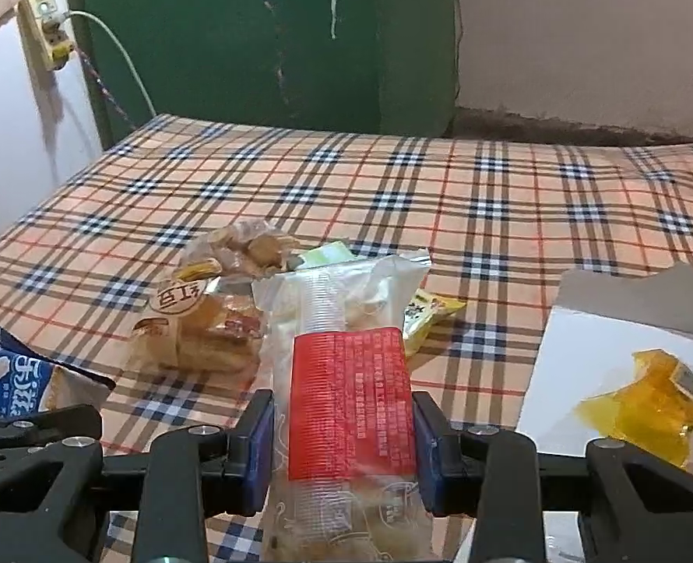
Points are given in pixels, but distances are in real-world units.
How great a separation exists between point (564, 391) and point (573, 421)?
0.093ft

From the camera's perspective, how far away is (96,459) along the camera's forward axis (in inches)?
3.27

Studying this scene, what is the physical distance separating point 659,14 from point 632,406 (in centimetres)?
149.7

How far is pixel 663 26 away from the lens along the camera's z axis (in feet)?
4.348

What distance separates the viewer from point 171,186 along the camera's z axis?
63.6cm

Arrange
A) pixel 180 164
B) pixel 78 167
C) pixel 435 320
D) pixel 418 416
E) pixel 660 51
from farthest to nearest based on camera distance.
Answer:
1. pixel 660 51
2. pixel 78 167
3. pixel 180 164
4. pixel 435 320
5. pixel 418 416

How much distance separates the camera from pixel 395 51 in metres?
0.908

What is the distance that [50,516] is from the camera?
0.063m

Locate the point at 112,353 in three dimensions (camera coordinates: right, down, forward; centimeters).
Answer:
(-17.6, 5.5, 40.9)

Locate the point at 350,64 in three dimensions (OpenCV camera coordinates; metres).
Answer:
(0.007, -0.335, 0.850)

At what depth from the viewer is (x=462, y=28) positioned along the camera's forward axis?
4.860ft

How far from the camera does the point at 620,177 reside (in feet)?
1.901

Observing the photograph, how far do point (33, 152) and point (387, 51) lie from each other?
665mm

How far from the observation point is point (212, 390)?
37.5cm

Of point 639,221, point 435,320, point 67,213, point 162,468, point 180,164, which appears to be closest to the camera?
point 162,468

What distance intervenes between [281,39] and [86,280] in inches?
21.61

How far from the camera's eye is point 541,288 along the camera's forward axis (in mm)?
447

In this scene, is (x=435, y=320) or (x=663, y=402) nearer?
(x=663, y=402)

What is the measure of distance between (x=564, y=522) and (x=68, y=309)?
0.405m

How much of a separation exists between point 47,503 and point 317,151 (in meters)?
0.650

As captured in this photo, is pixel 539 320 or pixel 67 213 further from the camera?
pixel 67 213

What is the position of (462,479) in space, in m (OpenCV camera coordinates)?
(0.019, 0.033, 0.092)

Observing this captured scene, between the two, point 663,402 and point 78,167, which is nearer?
point 663,402
